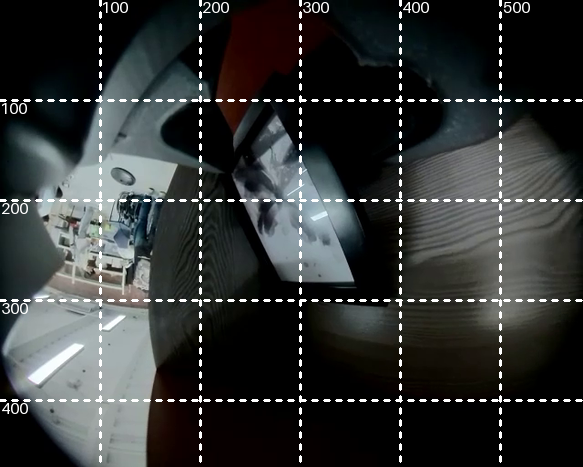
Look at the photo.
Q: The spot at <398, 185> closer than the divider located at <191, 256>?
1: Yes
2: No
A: 1
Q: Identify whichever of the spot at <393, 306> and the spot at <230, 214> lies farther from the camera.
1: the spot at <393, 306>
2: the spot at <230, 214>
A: 2
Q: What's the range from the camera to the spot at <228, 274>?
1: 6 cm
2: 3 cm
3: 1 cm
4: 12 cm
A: 4
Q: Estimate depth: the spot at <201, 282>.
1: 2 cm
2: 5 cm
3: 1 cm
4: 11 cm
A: 4
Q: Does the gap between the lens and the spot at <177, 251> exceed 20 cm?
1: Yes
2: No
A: 2
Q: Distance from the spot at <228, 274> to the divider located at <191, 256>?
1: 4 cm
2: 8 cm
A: 1
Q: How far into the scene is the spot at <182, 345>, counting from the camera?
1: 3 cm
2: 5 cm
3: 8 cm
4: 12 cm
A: 3
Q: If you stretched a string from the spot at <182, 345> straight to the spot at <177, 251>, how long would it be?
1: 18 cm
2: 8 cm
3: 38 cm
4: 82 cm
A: 2
